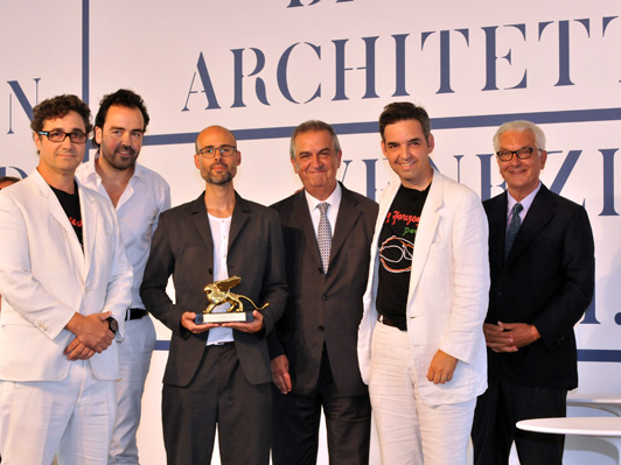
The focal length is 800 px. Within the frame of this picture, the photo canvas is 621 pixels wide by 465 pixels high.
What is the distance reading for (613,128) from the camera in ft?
15.4

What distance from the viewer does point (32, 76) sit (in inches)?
231

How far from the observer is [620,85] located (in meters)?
4.67

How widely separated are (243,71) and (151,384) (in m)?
2.23

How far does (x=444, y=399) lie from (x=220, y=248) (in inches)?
46.9

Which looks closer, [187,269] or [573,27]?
[187,269]

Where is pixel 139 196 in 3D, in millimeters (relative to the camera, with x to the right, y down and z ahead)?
(-867, -183, 4041)

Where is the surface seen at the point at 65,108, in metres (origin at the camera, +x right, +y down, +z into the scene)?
(-1.01, -0.51, 3.29)

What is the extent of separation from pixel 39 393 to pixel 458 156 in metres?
2.91

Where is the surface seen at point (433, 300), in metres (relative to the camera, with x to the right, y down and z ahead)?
(0.50, 0.28, 3.29)

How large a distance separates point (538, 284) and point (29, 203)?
226cm

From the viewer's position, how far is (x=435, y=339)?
10.8ft

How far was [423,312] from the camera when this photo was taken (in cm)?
328

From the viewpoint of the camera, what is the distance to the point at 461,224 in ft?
10.8

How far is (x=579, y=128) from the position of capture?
4737mm

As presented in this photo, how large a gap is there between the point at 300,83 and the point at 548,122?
1583 millimetres

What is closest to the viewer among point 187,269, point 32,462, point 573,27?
point 32,462

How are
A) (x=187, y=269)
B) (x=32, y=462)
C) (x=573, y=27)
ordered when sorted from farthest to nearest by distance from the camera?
1. (x=573, y=27)
2. (x=187, y=269)
3. (x=32, y=462)

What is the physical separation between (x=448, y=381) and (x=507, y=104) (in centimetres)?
218

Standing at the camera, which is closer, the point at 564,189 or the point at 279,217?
the point at 279,217

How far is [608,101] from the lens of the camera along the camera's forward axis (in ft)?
15.4

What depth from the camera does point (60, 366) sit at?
310 centimetres

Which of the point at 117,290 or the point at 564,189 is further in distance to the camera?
the point at 564,189
